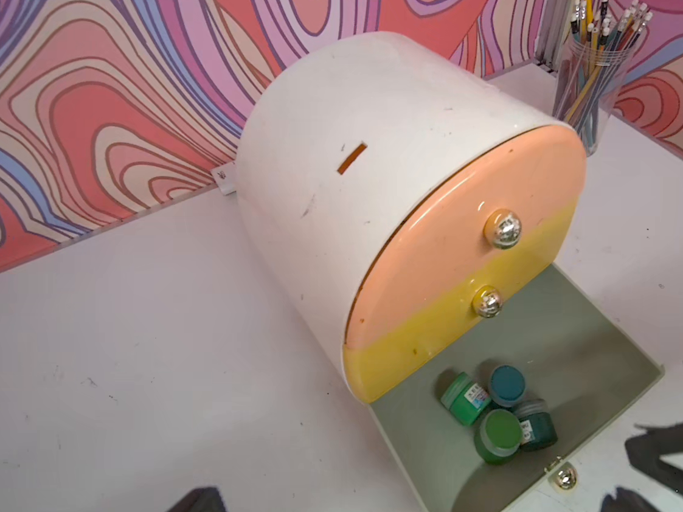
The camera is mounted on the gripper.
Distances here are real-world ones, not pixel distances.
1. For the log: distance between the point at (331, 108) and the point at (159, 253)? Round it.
Approximately 0.38 metres.
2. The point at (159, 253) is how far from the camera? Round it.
That's 0.57 metres.
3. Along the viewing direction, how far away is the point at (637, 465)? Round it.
I'd estimate 0.19 metres.
